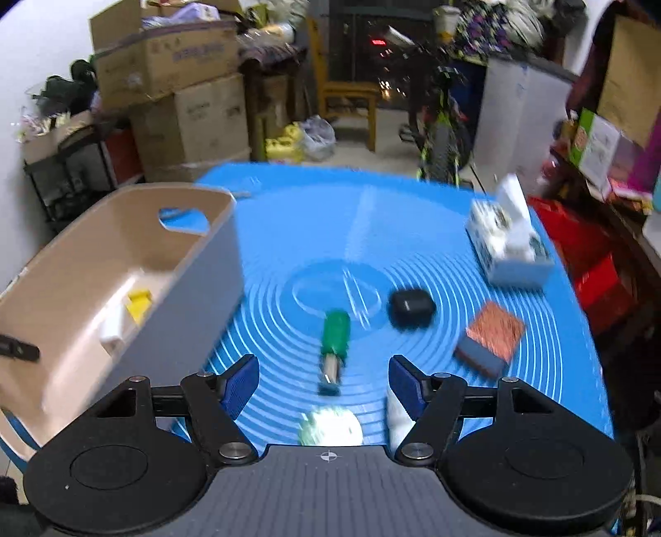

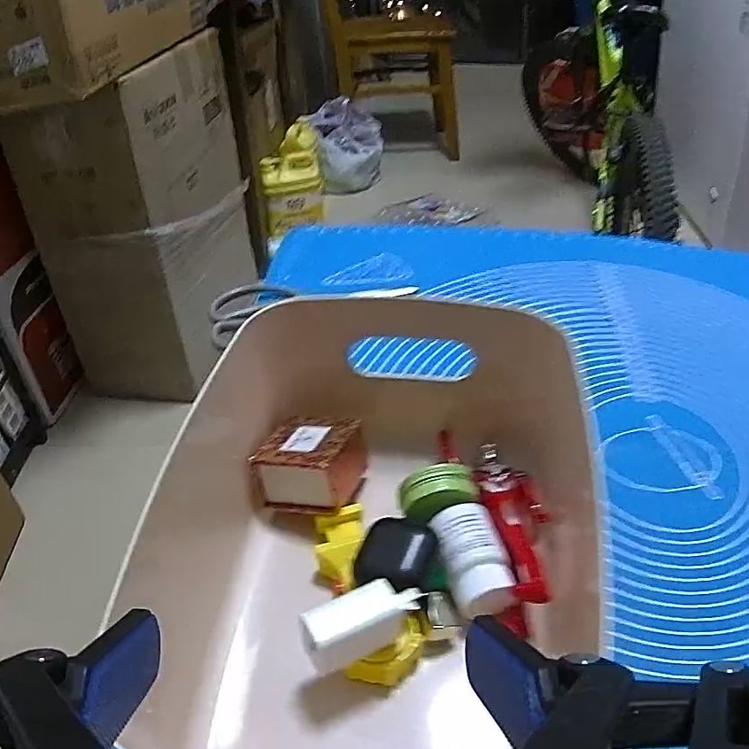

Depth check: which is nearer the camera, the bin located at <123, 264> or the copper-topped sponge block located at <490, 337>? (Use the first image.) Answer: copper-topped sponge block
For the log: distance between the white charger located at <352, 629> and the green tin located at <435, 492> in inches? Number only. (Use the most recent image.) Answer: 4.3
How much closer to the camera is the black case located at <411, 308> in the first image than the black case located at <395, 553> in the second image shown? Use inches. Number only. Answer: 1.9
